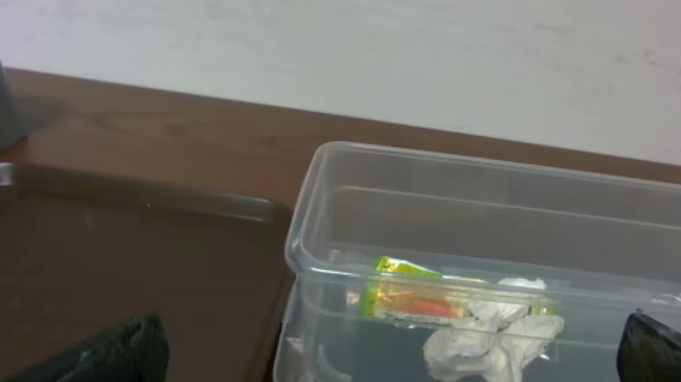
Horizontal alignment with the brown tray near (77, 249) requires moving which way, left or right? left
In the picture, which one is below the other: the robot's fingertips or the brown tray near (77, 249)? the robot's fingertips
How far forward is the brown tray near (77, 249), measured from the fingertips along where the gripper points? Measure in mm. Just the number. 209
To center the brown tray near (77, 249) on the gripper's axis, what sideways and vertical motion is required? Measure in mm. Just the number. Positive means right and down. -227, 110
